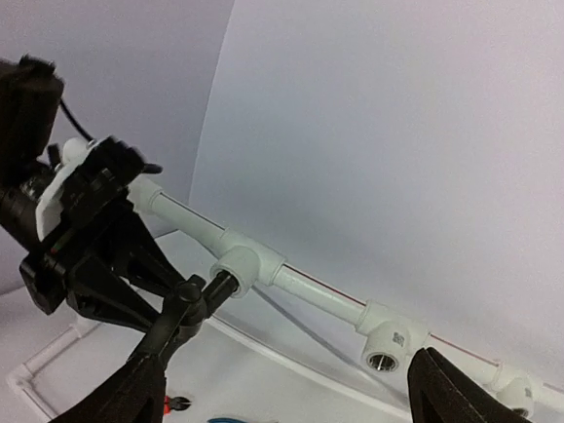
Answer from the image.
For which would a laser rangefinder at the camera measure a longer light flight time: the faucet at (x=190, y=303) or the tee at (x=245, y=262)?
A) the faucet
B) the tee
B)
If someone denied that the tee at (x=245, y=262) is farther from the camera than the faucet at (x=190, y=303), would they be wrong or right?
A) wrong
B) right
A)
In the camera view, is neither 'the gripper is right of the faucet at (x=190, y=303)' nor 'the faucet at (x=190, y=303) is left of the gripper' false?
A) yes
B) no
A)
